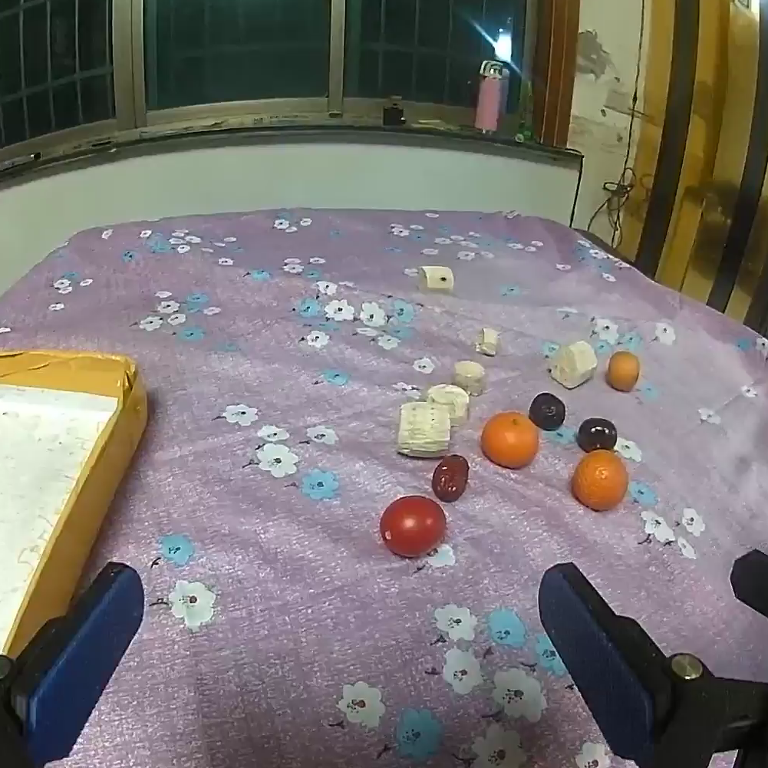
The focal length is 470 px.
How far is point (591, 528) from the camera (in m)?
0.22
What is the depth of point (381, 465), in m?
0.26
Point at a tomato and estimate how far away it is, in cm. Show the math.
Location: (413, 525)
Edges: (379, 526), (446, 526)
Size in the image = 446 - 379 = 67 px
Physical size ≈ 3.1 cm
Depth = focal length * physical size / size in the image = 470 * 3.1 / 67 = 21.7 cm
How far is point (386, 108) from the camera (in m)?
1.05
